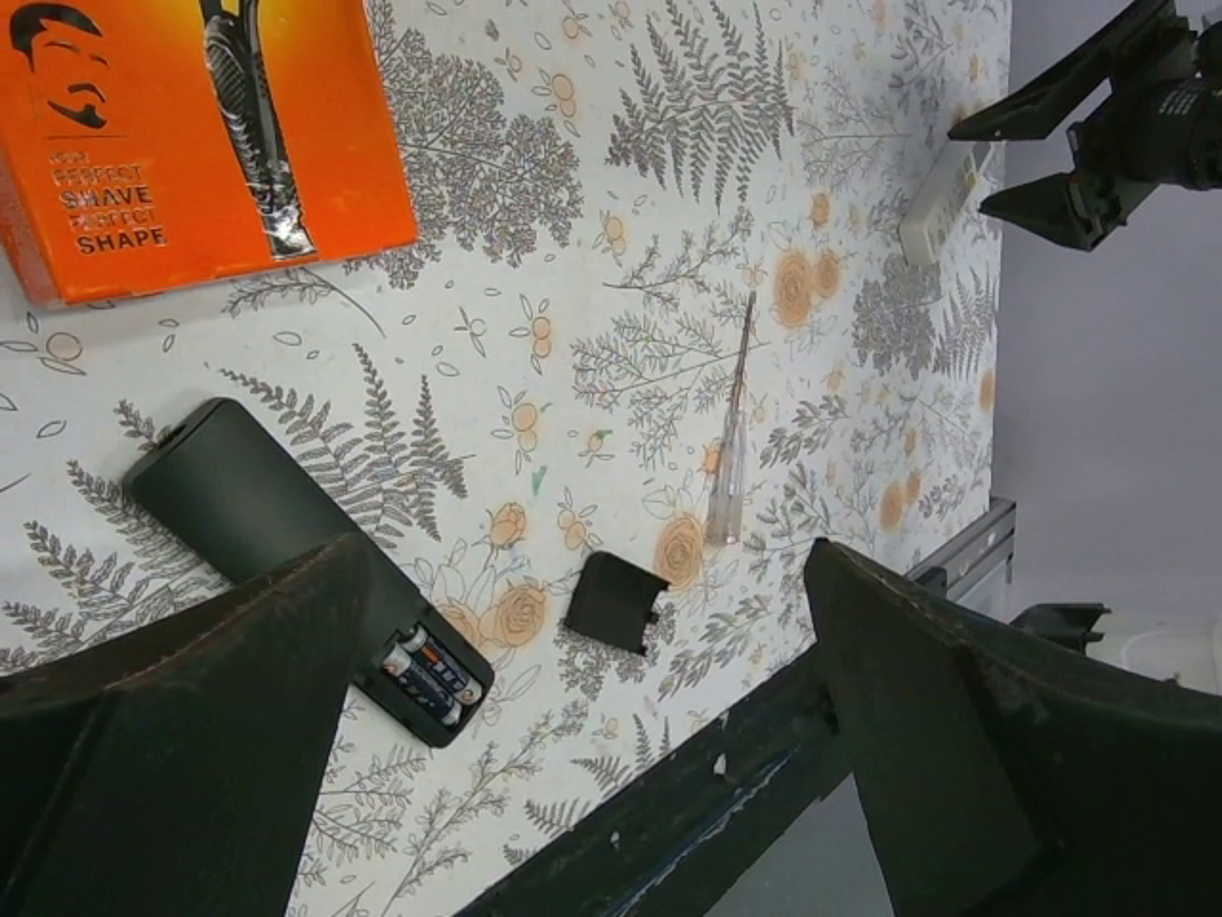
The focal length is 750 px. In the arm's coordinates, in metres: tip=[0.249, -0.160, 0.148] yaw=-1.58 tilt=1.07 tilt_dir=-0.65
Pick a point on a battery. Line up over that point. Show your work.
Battery: at (422, 644)
Going straight down, the gripper lands at: (312, 496)
Offset right in the image: about 0.040 m
Offset up in the image: about -0.057 m
Image right, in the arm's axes = (cos(yaw), sin(yaw)) = (cos(-1.58), sin(-1.58)) = (-0.009, -1.000)
Image up, in the arm's axes = (-sin(yaw), cos(yaw)) = (1.000, -0.009)
Move = offset right * image right + offset up * image up = 0.040 * (-0.009, -1.000) + (-0.057) * (1.000, -0.009) = (-0.057, -0.039) m
Goal = tip + move = (0.249, -0.160) + (-0.057, -0.039) = (0.192, -0.199) m
Distance to move = sqrt((-0.057)^2 + (-0.039)^2) = 0.069 m
Lined up before the move (within 0.02 m)? 0.069 >= 0.02, so no
